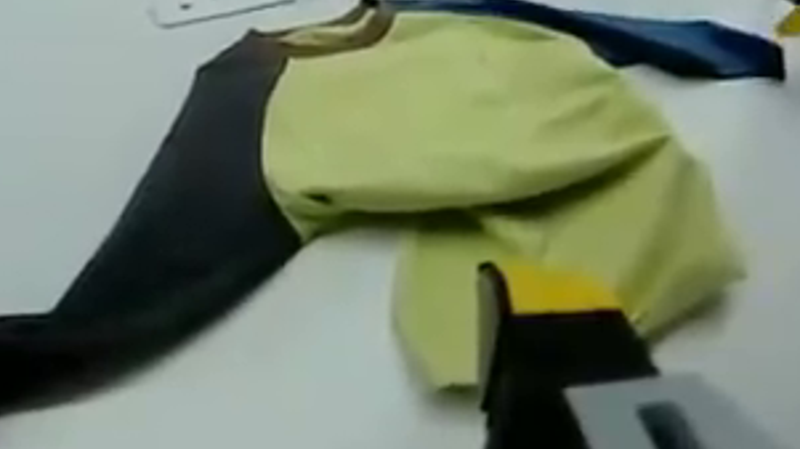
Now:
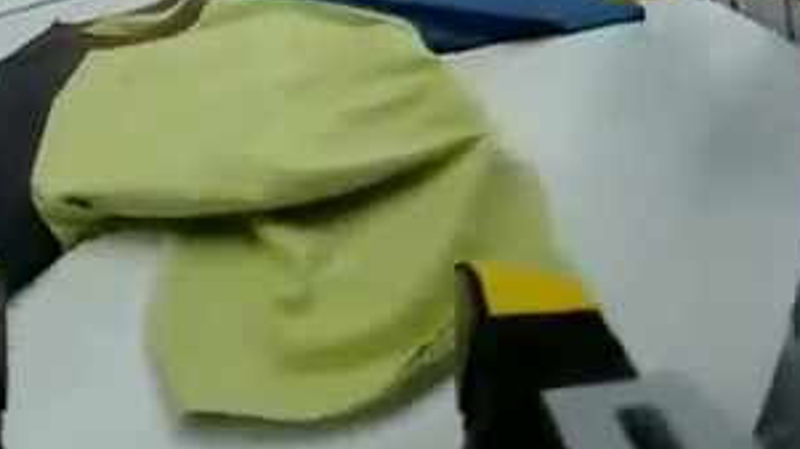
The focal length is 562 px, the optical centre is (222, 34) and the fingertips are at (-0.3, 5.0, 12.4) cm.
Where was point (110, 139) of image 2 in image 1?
[334, 141]
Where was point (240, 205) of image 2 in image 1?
[471, 200]
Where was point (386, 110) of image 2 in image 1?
[581, 115]
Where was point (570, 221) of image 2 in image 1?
[737, 221]
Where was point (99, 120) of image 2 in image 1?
[318, 124]
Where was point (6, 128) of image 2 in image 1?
[224, 130]
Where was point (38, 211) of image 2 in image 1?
[278, 206]
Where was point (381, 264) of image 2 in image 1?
[592, 253]
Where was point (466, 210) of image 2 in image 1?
[662, 205]
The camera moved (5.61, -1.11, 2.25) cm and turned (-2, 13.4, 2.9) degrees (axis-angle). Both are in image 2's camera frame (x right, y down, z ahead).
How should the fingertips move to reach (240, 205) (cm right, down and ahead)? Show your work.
Match in image 1: (471, 200)
Lens distortion: too large to triangulate
Depth: about 25.2 cm
Right of the camera: about 0.8 cm
Down from the camera: about 8.0 cm
Offset = (right, down, depth) - fingertips = (0.8, 8.0, 25.2) - (-0.3, 5.0, 12.4) = (1.1, 3.0, 12.8) cm
Is that point where the fingertips would close? no
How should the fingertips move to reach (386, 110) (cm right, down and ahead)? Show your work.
Match in image 1: (581, 115)
Lens distortion: too large to triangulate
Depth: about 31.5 cm
Right of the camera: about 9.6 cm
Down from the camera: about 4.4 cm
Offset = (right, down, depth) - fingertips = (9.6, 4.4, 31.5) - (-0.3, 5.0, 12.4) = (9.9, -0.6, 19.1) cm
Is that point where the fingertips would close? no
